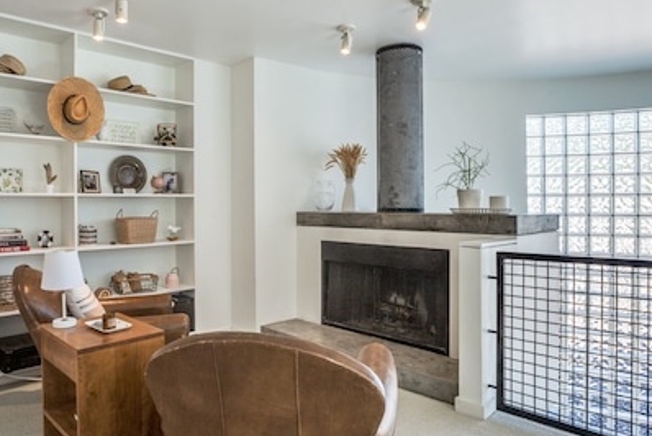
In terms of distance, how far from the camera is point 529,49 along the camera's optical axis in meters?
4.43

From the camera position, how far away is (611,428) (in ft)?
8.96

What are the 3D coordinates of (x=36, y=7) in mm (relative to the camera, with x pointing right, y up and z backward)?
(-1957, 1428, -2840)

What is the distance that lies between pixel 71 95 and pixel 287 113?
199cm

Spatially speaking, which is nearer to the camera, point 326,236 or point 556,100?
point 326,236

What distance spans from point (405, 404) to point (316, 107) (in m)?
2.93

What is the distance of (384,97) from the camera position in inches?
162

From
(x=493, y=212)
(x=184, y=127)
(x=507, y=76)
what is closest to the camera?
(x=493, y=212)

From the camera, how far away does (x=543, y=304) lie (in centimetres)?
355

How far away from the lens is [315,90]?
4.76m

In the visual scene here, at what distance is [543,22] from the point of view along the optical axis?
3.73m

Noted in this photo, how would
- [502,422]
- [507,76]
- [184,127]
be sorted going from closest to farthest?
[502,422] → [184,127] → [507,76]

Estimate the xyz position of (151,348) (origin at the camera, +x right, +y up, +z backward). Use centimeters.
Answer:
(-78, -58, -197)

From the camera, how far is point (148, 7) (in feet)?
9.80

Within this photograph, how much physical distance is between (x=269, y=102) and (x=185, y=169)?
102 centimetres

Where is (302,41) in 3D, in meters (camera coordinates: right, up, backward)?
(-0.22, 1.48, -3.85)

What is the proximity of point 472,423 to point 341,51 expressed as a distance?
9.72 feet

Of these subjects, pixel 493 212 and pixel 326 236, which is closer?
pixel 493 212

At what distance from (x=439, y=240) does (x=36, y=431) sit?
9.59 ft

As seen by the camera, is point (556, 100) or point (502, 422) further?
point (556, 100)

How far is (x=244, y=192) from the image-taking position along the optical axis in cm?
431

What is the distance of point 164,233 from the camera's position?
167 inches

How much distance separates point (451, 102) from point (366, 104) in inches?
45.2
